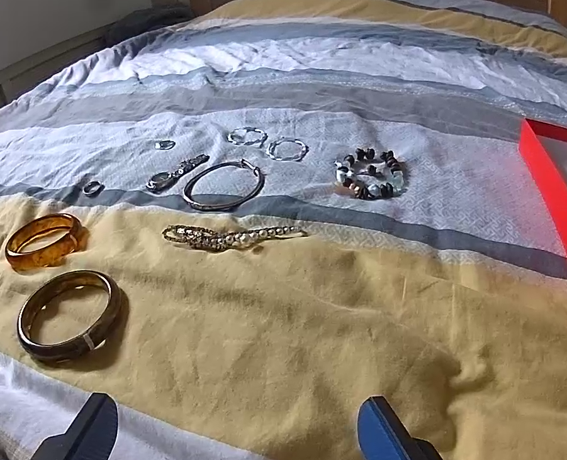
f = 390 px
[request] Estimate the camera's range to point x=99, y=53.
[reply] 1043 mm
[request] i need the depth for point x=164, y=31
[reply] 1344 mm
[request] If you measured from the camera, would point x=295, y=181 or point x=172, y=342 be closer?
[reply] point x=172, y=342
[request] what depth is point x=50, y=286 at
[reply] 235 mm
